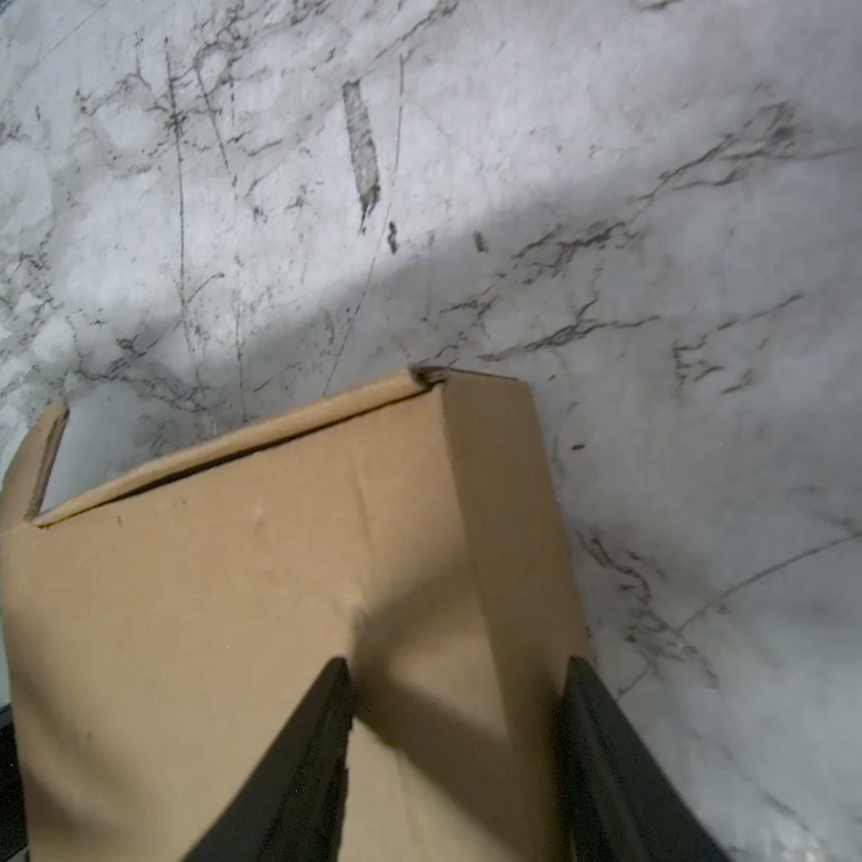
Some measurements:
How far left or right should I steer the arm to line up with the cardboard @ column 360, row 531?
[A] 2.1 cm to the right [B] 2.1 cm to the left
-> B
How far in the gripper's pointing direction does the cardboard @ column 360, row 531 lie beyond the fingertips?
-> 1.1 cm
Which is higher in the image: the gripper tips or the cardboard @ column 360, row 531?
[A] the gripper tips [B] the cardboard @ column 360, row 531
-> B
